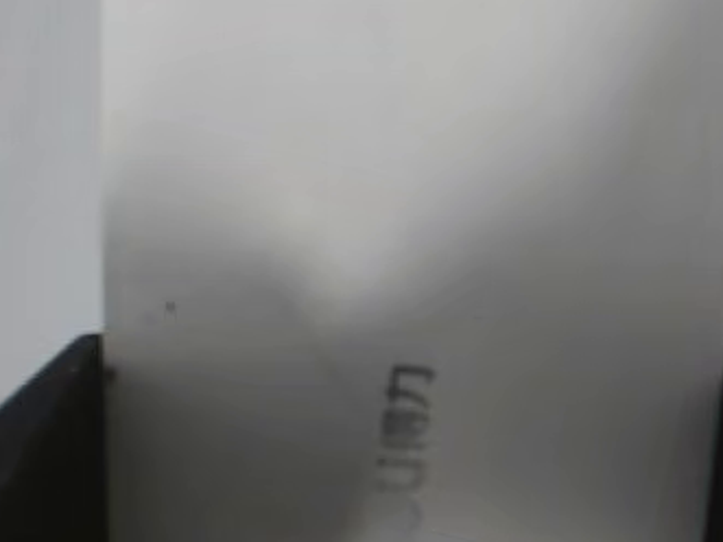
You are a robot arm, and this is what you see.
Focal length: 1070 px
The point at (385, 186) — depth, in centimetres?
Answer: Approx. 10.0 centimetres
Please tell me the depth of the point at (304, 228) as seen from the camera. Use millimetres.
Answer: Approx. 102 millimetres
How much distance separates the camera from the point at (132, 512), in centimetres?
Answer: Approx. 11.3 centimetres
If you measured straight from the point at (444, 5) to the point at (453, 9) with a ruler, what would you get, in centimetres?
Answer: Approx. 0.1 centimetres
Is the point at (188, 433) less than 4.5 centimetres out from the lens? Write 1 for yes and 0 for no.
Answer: 0
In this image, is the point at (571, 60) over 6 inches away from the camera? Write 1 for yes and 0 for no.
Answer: 0
